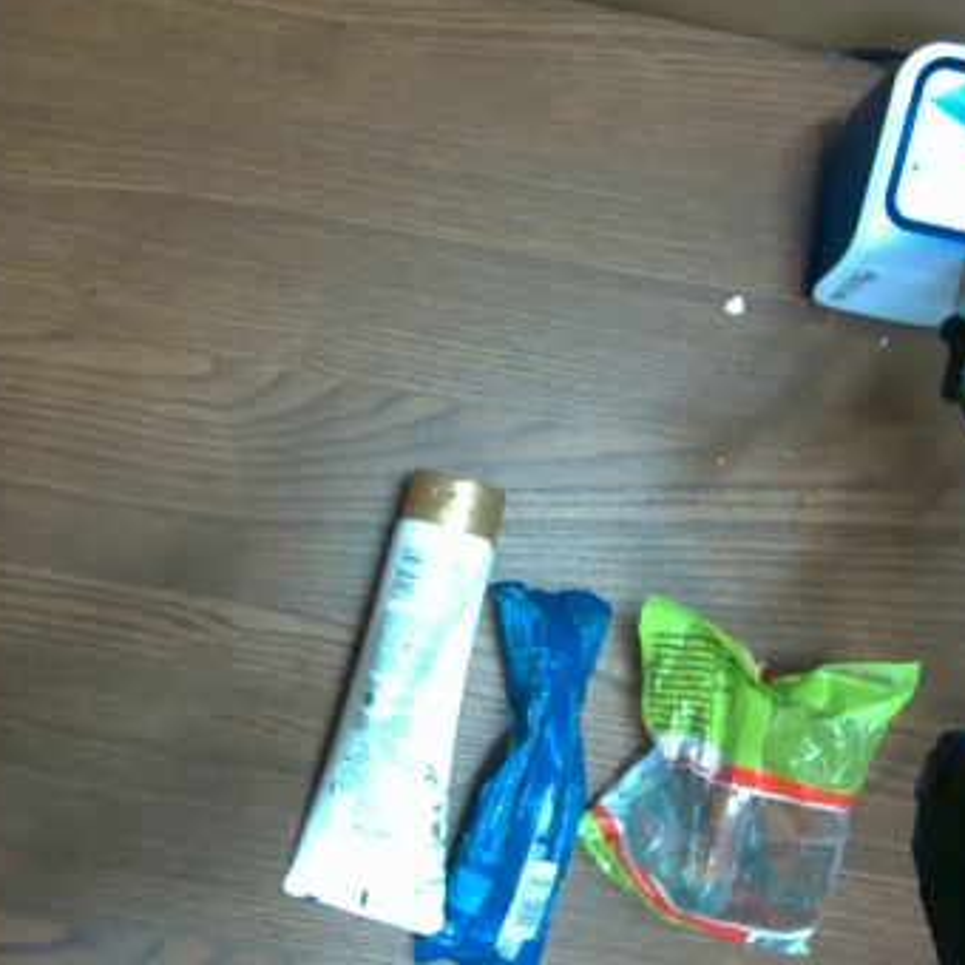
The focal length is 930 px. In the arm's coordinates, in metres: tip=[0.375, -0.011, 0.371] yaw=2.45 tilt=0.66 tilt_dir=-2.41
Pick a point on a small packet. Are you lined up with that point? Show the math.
Small packet: at (713, 833)
Going straight down, the gripper lands at: (329, 665)
Error right in the image ≈ 0.176 m
Error up in the image ≈ -0.074 m
Image right, in the arm's axes = (cos(yaw), sin(yaw)) = (cos(2.45), sin(2.45)) = (-0.770, 0.638)
Image up, in the arm's axes = (-sin(yaw), cos(yaw)) = (-0.638, -0.770)
Move = error right × image right + error up × image up = 0.176 × (-0.770, 0.638) + (-0.074) × (-0.638, -0.770) = (-0.088, 0.169) m
Goal = tip + move = (0.375, -0.011) + (-0.088, 0.169) = (0.287, 0.158) m
Distance to move = √((-0.088)² + 0.169²) = 0.191 m
Lined up (within 0.02 m)? 0.191 ≥ 0.02, so no
